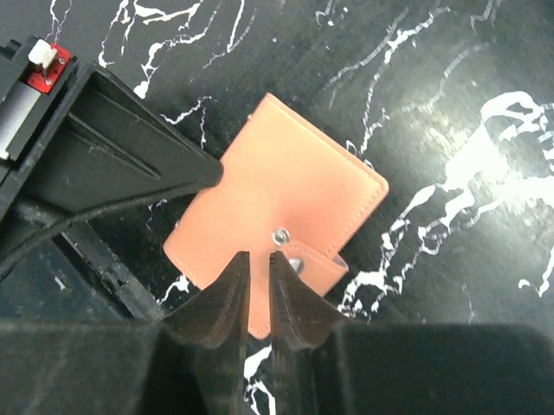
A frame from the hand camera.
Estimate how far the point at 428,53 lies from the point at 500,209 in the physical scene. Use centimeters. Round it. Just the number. 8
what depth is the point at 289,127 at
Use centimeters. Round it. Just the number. 18
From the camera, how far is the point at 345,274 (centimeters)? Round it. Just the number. 20
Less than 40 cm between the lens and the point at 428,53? Yep
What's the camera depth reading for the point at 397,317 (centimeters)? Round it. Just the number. 19
